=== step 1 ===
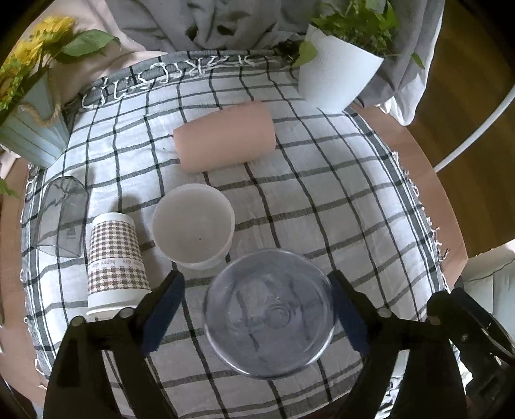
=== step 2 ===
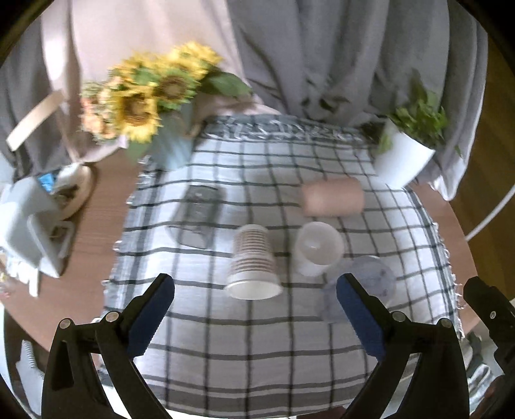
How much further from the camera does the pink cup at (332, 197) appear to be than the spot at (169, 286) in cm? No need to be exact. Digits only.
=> 22
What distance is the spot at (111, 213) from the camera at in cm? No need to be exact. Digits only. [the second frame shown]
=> 36
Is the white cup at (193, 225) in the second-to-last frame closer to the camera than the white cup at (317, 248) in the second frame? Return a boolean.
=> True
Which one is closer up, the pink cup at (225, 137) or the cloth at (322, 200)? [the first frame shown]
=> pink cup
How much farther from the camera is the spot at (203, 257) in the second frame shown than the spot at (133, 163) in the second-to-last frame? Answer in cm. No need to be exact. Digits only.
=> 8
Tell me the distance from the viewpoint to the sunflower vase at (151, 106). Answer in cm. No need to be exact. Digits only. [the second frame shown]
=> 21
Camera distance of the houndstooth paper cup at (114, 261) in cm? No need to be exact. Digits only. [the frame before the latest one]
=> 14
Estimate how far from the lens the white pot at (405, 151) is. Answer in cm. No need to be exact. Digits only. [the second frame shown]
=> 33
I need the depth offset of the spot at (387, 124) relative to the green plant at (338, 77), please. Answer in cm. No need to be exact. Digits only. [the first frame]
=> 12
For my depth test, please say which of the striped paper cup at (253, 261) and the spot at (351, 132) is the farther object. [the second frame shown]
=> spot at (351, 132)
